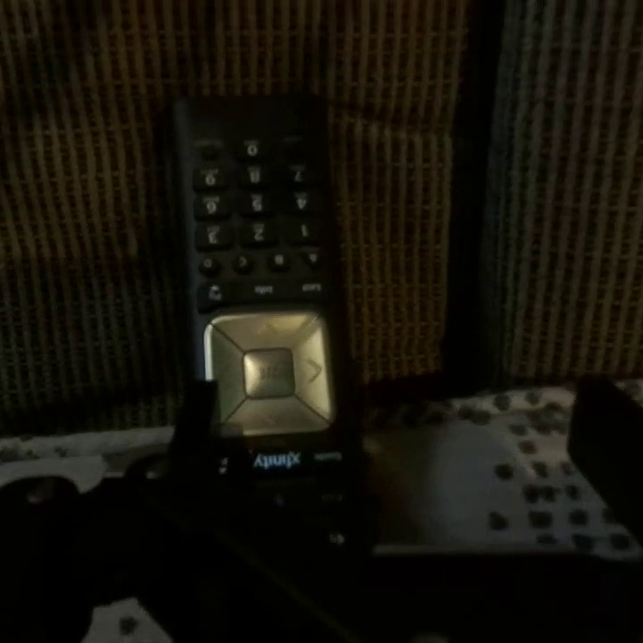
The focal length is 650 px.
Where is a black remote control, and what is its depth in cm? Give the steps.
Location: (249, 168)
Endpoints: (187, 280), (340, 265)
Size in the image = √((340 - 187)² + (280 - 265)²) = 154 px
Physical size ≈ 4.3 cm
Depth = focal length · physical size / size in the image = 650 · 4.3 / 154 = 18.1 cm
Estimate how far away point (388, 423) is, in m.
0.196
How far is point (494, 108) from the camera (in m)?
0.214
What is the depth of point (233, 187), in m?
0.190
